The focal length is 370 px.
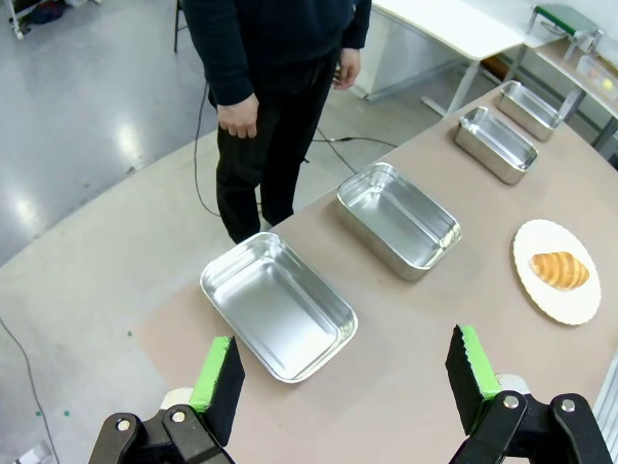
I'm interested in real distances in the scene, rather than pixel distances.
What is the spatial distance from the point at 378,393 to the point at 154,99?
7.177ft

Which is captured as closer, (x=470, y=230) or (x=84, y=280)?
(x=470, y=230)

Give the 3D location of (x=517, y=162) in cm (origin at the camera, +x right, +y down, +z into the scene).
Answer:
(47.3, -16.1, 74.9)

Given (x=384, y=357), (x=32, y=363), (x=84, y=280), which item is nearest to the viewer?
(x=384, y=357)

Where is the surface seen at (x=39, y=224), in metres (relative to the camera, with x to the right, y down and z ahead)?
(-1.327, -0.048, 1.497)

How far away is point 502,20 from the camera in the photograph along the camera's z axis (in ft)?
5.174

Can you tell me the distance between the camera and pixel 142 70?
2.242 m

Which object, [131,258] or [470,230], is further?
[131,258]

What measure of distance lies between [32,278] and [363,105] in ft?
6.765

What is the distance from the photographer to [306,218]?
588 mm

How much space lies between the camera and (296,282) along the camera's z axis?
509mm

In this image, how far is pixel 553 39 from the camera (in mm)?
1681

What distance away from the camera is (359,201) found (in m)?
0.616

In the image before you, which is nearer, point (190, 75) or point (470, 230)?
point (470, 230)

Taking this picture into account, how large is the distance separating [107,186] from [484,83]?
286.5cm

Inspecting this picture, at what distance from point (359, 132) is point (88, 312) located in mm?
1653

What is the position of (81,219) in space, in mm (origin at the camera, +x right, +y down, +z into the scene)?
(-1083, -68, 1546)

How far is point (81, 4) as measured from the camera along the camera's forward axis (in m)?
2.980

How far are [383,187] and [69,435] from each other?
134.7 centimetres

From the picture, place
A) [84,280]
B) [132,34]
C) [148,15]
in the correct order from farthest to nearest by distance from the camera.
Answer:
[148,15], [132,34], [84,280]

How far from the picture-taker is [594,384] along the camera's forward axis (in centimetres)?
47.0

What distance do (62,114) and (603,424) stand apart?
2794 mm

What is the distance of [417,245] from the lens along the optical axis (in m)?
0.587
